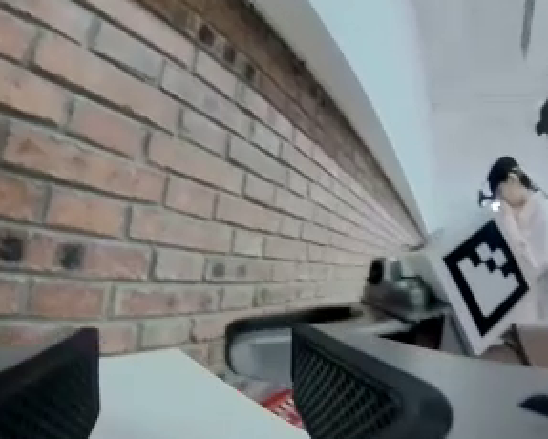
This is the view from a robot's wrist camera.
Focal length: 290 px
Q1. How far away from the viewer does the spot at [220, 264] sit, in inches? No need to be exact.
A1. 22 inches

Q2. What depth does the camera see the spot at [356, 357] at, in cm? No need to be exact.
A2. 7 centimeters

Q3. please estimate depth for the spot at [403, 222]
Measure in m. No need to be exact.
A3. 2.50 meters

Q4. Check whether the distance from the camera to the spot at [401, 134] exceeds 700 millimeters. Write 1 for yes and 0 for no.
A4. 1

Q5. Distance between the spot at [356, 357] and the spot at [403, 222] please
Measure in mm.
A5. 2659 millimeters

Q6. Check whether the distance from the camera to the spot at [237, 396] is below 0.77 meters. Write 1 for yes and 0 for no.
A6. 1

